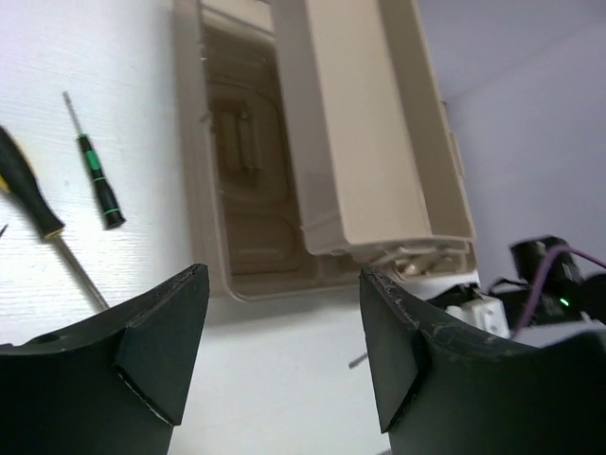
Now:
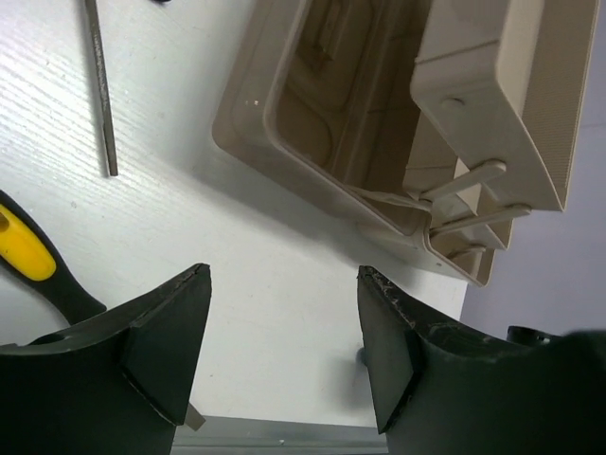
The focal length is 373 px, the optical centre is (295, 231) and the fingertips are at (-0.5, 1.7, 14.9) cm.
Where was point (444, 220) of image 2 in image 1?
[408, 255]
